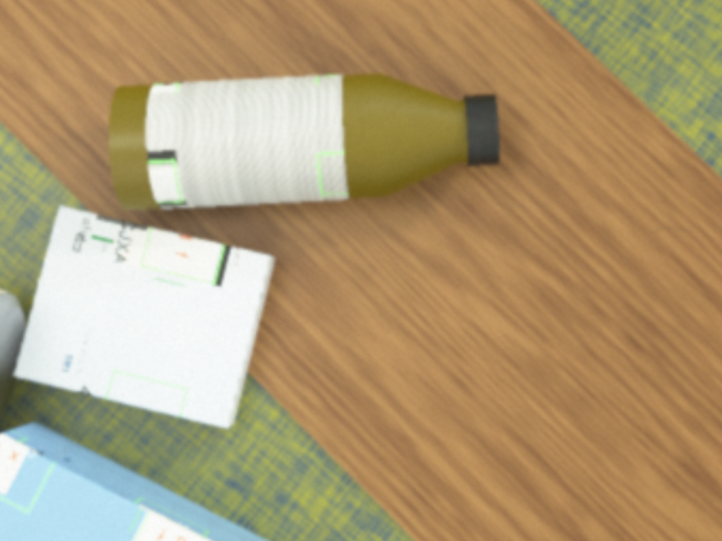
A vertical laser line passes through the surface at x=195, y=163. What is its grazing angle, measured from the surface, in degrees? 65
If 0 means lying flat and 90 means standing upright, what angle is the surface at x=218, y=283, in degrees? 0
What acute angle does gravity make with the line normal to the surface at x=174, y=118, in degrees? 17
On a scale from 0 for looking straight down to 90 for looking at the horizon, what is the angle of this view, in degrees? 3
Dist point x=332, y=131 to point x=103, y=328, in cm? 13
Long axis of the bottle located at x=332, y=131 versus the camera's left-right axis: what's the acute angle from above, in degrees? 3
